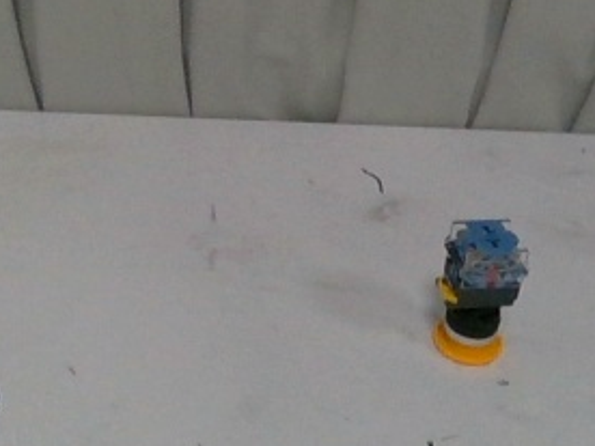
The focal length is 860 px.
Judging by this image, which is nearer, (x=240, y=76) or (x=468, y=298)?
(x=468, y=298)

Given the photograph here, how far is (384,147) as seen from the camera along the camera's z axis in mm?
679

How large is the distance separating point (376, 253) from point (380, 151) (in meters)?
0.132

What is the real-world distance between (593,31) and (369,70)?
169 millimetres

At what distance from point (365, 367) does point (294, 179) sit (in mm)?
194

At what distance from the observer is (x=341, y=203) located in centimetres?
61.1

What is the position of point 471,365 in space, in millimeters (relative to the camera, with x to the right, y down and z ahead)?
(95, 78, 483)

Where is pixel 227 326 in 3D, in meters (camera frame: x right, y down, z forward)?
(-0.040, 0.059, 0.496)

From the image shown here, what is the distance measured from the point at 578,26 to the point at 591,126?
0.329 feet

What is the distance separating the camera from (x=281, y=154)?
660mm

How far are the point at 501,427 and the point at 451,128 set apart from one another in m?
0.321

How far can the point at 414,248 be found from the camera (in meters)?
0.570

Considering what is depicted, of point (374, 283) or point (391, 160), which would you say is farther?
point (391, 160)

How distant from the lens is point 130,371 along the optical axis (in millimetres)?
461

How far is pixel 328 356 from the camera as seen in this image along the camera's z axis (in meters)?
0.481

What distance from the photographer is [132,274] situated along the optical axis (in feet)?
1.737

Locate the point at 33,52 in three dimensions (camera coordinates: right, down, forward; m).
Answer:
(-0.208, -0.134, 0.662)

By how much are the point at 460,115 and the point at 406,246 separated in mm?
175

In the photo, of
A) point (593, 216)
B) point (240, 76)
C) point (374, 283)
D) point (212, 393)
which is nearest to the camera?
point (212, 393)

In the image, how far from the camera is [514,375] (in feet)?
1.571

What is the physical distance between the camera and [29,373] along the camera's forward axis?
45.4cm

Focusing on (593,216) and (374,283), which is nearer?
(374,283)

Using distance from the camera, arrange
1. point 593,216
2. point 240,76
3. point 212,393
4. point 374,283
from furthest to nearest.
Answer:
1. point 240,76
2. point 593,216
3. point 374,283
4. point 212,393
